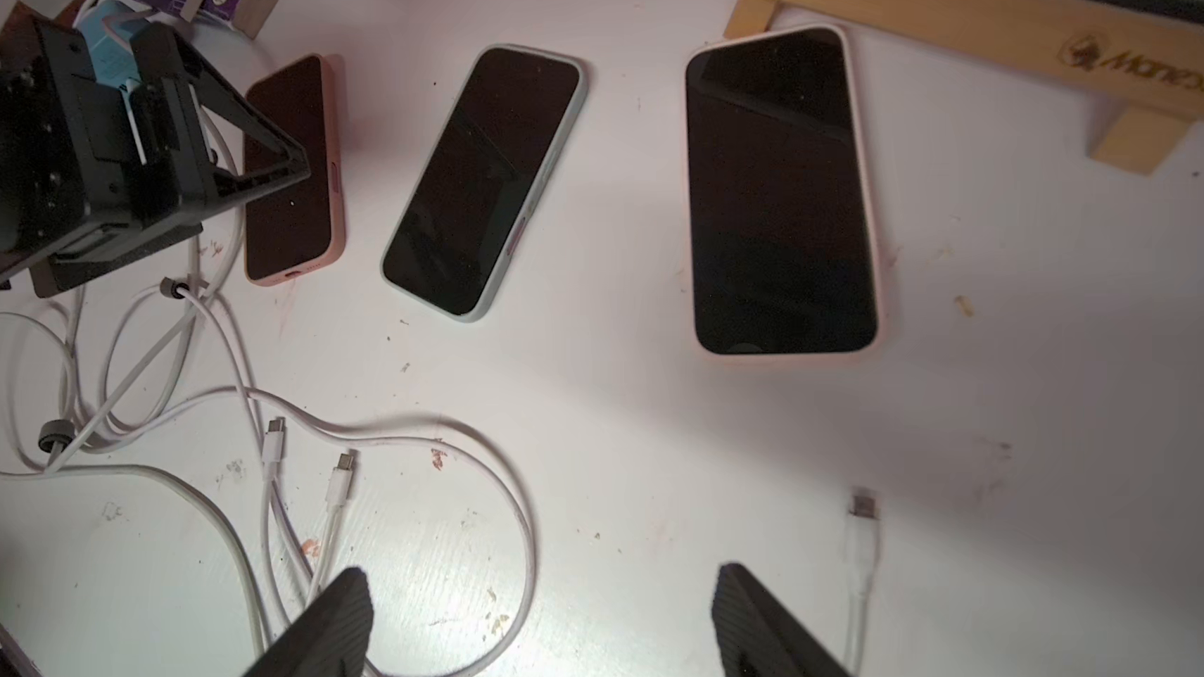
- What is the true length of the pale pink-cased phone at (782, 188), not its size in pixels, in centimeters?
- 15.2cm
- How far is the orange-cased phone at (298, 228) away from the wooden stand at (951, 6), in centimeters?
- 33.8cm
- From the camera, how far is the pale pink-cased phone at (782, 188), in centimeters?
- 21.6cm
